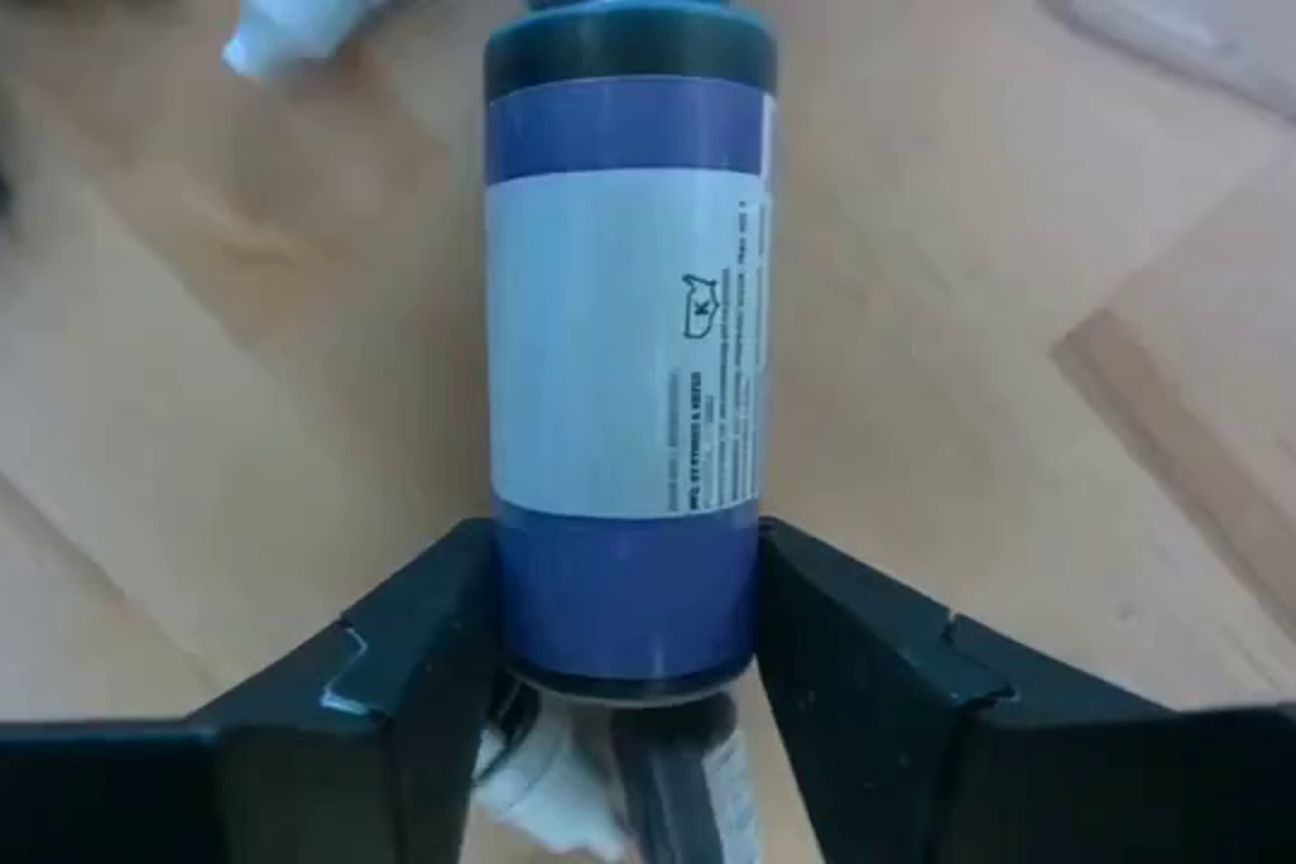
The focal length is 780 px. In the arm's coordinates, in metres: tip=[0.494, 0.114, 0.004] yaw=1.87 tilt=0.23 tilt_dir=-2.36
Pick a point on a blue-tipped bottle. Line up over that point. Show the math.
Blue-tipped bottle: at (627, 80)
Going straight down, the gripper lands at: (638, 562)
Error right in the image: about -0.002 m
Error up in the image: about 0.058 m
Image right, in the arm's axes = (cos(yaw), sin(yaw)) = (cos(1.87), sin(1.87)) = (-0.295, 0.956)
Image up, in the arm's axes = (-sin(yaw), cos(yaw)) = (-0.956, -0.295)
Move = error right * image right + error up * image up = -0.002 * (-0.295, 0.956) + 0.058 * (-0.956, -0.295) = (-0.055, -0.019) m
New position = tip + move = (0.494, 0.114) + (-0.055, -0.019) = (0.439, 0.095) m
Length of the move = sqrt((-0.055)^2 + (-0.019)^2) = 0.058 m
Lined up before the move (within 0.02 m)? 0.058 >= 0.02, so no
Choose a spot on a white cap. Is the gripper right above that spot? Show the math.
White cap: at (543, 793)
Going straight down, the gripper lands at: (638, 562)
Error right in the image: about -0.012 m
Error up in the image: about -0.025 m
Image right, in the arm's axes = (cos(yaw), sin(yaw)) = (cos(1.87), sin(1.87)) = (-0.295, 0.956)
Image up, in the arm's axes = (-sin(yaw), cos(yaw)) = (-0.956, -0.295)
Move = error right * image right + error up * image up = -0.012 * (-0.295, 0.956) + (-0.025) * (-0.956, -0.295) = (0.027, -0.004) m
New position = tip + move = (0.494, 0.114) + (0.027, -0.004) = (0.521, 0.110) m
Length of the move = sqrt(0.027^2 + (-0.004)^2) = 0.027 m
Lined up (within 0.02 m)? 0.027 >= 0.02, so no
